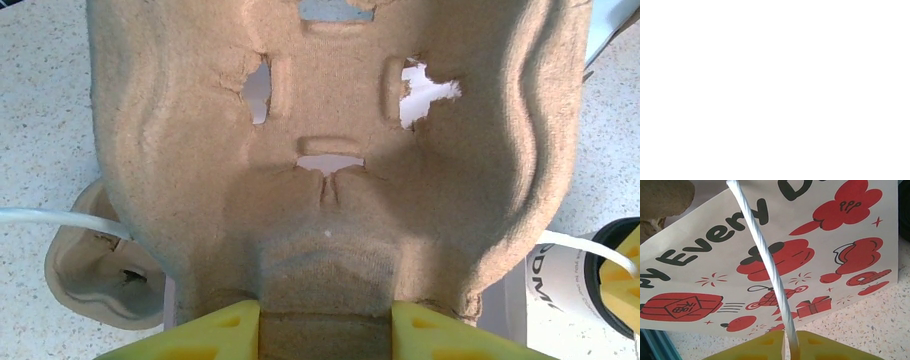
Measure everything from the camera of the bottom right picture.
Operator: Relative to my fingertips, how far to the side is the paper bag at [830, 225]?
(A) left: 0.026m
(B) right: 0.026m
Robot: (B) right: 0.026m
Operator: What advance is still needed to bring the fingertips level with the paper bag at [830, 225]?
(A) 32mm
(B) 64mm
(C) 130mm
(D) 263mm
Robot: (B) 64mm
